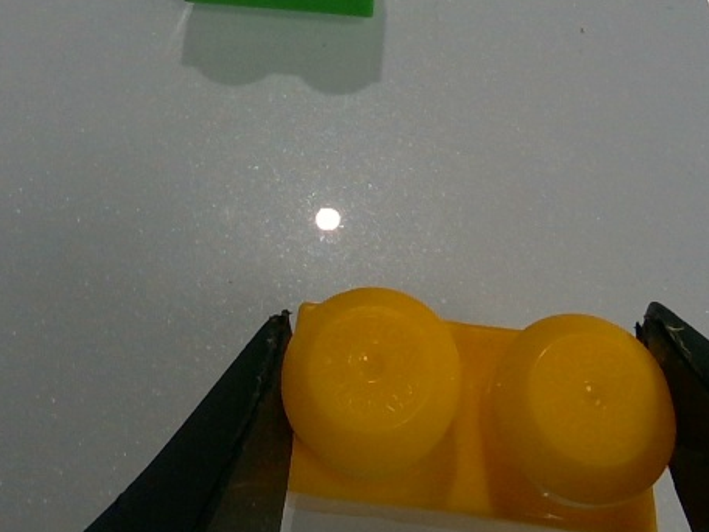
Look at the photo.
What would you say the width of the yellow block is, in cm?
2.6 centimeters

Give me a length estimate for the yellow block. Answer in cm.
5.3 centimeters

